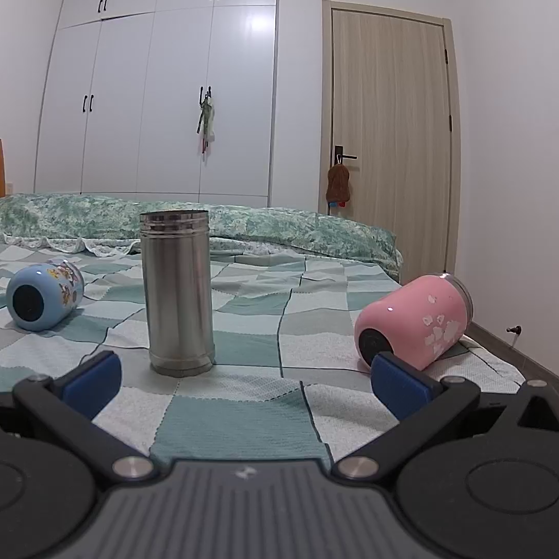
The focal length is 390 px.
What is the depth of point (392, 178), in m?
2.228
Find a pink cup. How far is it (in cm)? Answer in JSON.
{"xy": [414, 323], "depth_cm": 31.0}
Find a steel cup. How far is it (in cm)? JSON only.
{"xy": [178, 292], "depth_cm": 32.9}
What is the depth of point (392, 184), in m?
2.232
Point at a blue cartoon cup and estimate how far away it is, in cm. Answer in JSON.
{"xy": [44, 292], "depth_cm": 40.8}
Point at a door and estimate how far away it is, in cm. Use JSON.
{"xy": [389, 140], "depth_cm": 219.8}
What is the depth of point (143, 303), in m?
0.592
